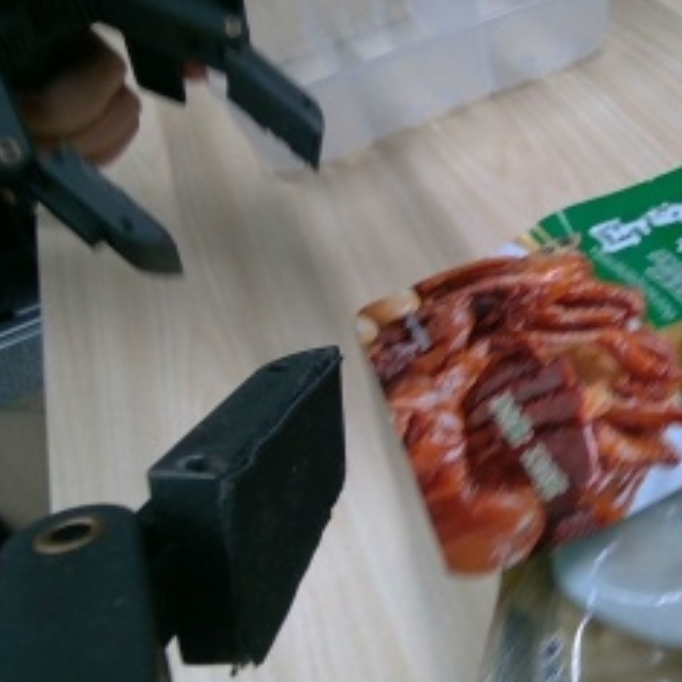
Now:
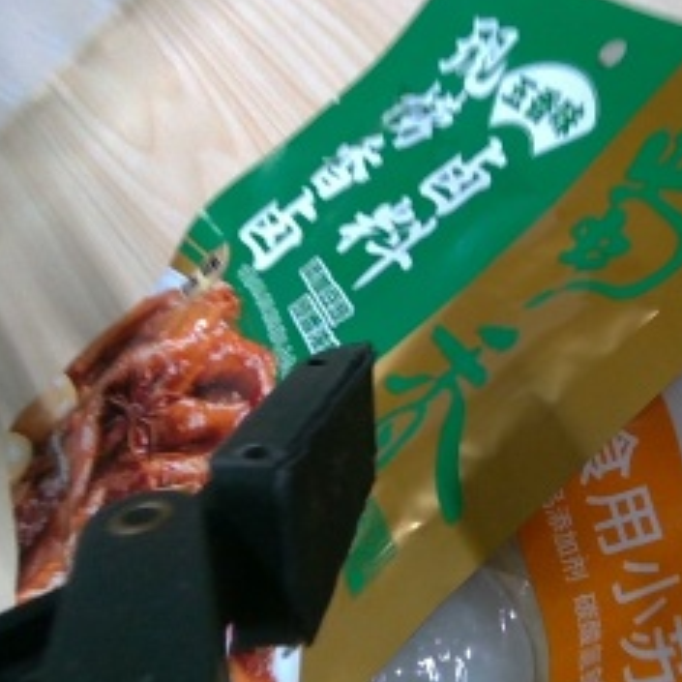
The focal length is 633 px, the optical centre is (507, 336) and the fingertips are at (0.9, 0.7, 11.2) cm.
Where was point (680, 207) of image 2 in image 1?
out of view
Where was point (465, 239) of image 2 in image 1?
out of view
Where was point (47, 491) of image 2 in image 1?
[401, 351]
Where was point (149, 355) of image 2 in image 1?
[514, 281]
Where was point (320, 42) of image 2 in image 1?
[639, 146]
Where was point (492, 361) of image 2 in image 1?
out of view
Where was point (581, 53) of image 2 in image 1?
out of view
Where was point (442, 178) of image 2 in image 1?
out of view
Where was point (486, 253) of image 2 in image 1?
out of view
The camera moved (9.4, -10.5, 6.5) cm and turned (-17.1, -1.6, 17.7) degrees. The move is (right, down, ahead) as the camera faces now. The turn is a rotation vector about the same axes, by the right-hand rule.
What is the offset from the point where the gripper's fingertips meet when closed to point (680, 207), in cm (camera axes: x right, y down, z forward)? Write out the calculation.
In image 1: out of view, so can't triangulate
Estimated depth ≈ 12.3 cm
Right of the camera = (x - centre x) * depth / focal length = (680 - 507) * 12.3 / 633 = 3.4 cm
Down from the camera = (y - centre y) * depth / focal length = (207 - 336) * 12.3 / 633 = -2.5 cm
From the fingertips = (right, down, depth) - fingertips = (3.4, -2.5, 12.3) - (0.9, 0.7, 11.2) = (2.5, -3.2, 1.1) cm
If I closed now, would that point be between the fingertips? no
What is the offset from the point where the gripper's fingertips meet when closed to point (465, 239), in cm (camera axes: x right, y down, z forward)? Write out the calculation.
In image 1: out of view, so can't triangulate
Estimated depth ≈ 14.9 cm
Right of the camera = (x - centre x) * depth / focal length = (465 - 507) * 14.9 / 633 = -1.0 cm
Down from the camera = (y - centre y) * depth / focal length = (239 - 336) * 14.9 / 633 = -2.3 cm
From the fingertips = (right, down, depth) - fingertips = (-1.0, -2.3, 14.9) - (0.9, 0.7, 11.2) = (-1.9, -3.0, 3.7) cm
If I closed now, would that point be between the fingertips? no
